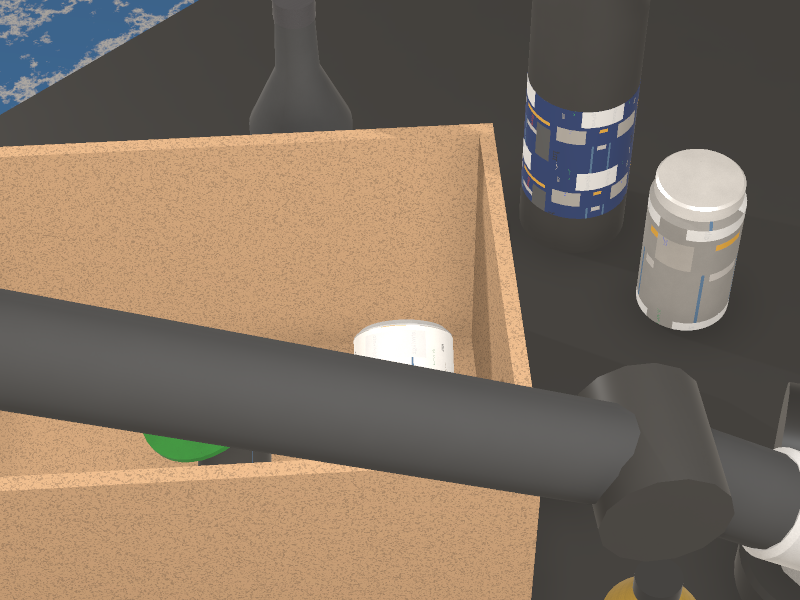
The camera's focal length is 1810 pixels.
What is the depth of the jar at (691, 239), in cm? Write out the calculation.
True span ≈ 14.7 cm
Edge pixels: (680, 329), (704, 149)
Span in the image = √((704 - 680)² + (329 - 149)²) = 182 px
Distance from the camera = focal length · true span / span in the image = 1810 · 14.7 / 182 = 146.2 cm
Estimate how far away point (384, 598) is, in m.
1.177
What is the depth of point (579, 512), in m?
1.322
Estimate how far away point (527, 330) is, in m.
1.442
